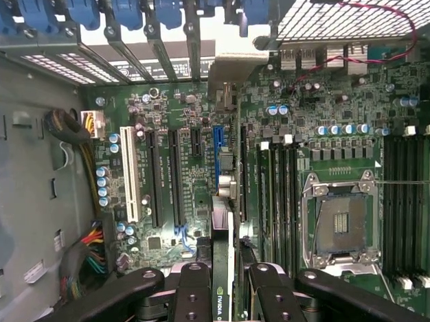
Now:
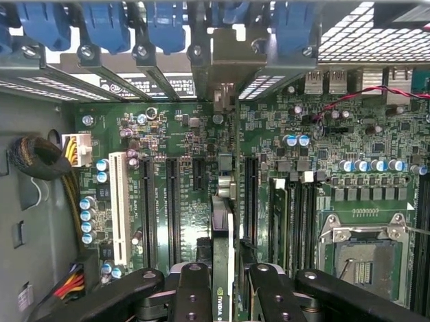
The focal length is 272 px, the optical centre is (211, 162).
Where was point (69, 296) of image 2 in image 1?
[92, 246]
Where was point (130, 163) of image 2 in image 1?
[138, 134]
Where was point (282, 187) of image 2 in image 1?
[266, 148]
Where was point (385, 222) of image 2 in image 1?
[357, 178]
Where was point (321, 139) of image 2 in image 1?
[298, 109]
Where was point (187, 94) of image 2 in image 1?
[183, 75]
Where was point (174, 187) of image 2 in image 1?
[175, 154]
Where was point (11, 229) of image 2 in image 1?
[46, 183]
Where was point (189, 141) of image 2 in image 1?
[186, 115]
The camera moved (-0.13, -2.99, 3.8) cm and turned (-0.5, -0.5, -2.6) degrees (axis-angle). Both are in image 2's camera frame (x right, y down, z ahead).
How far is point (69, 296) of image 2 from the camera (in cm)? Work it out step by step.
Match in image 1: (92, 246)
Lens distortion: small
Without the rotation = (92, 246) rotated by (0.5, 0.5, 2.6) degrees = (92, 238)
Parallax in y = 238 - 296 = -58 px
Pixels from centre = 238 - 162 = 76 px
Depth = (focal length · move down - pixels from centre · move ahead) / parallax = (272 · (-2.99) - 76 · 3.8) / (-58) = (-813.28 - 288.8) / (-58) = -1102.08 / (-58) = 19.0 cm
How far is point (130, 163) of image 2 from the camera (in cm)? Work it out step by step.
Match in image 1: (138, 134)
Lens distortion: small
Without the rotation = (138, 134) rotated by (0.5, 0.5, 2.6) degrees = (142, 128)
Parallax in y = 128 - 163 = -35 px
Pixels from centre = 128 - 162 = -34 px
Depth = (focal length · move down - pixels from centre · move ahead) / parallax = (272 · (-2.99) - (-34) · 3.8) / (-35) = (-813.28 - (-129.2)) / (-35) = -684.08 / (-35) = 19.5 cm
